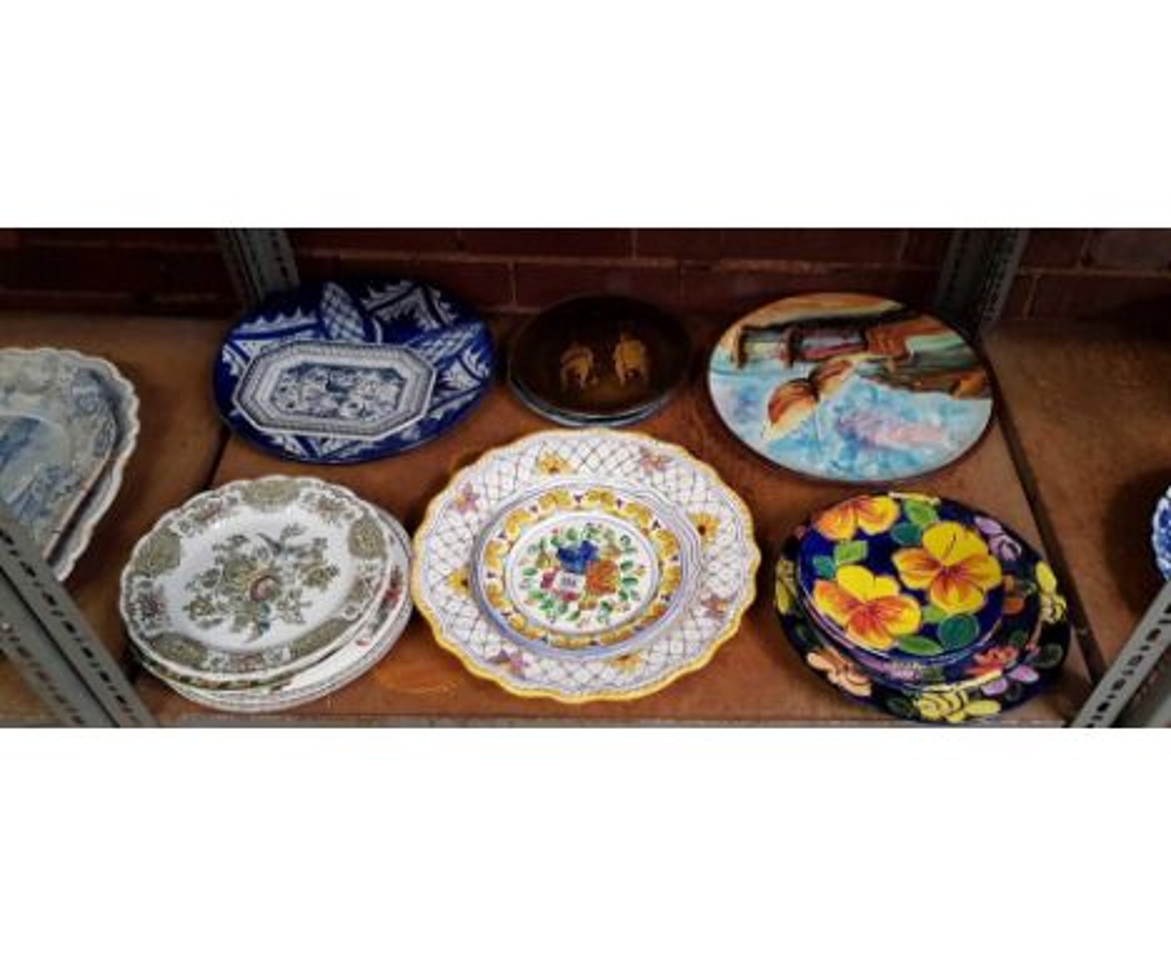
[INFO] the blue and white octagonal platter at (x=351, y=369) max extent: 32 centimeters
[INFO] camera proximity the blue and white octagonal platter at (x=351, y=369) vs the blue plate with yellow flower at (x=932, y=684): The blue plate with yellow flower
[INFO] the blue plate with yellow flower at (x=932, y=684) real width: 26 centimeters
[INFO] width of the decorative plate at (x=596, y=466): 36 centimeters
